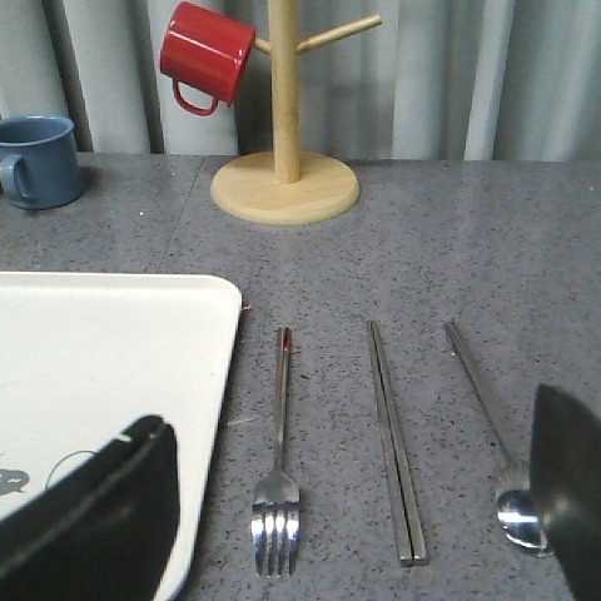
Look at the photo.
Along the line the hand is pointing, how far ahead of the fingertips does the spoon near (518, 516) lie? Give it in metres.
0.164 metres or so.
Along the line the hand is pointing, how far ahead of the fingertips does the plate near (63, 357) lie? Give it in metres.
0.267 metres or so.
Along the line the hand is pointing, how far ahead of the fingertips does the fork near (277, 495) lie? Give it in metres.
0.163 metres or so.
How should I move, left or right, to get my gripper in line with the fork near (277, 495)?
Left, as far as I can tell.
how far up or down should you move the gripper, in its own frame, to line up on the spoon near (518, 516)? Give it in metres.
The gripper should go 0.156 metres down.
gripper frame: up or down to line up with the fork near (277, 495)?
In the gripper's frame, the vertical direction toward the fork near (277, 495) is down.
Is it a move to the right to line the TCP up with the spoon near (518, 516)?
Yes.
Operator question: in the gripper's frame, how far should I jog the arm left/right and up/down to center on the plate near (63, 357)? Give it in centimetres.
It's 19.2 centimetres to the left and 11.7 centimetres down in the gripper's frame.
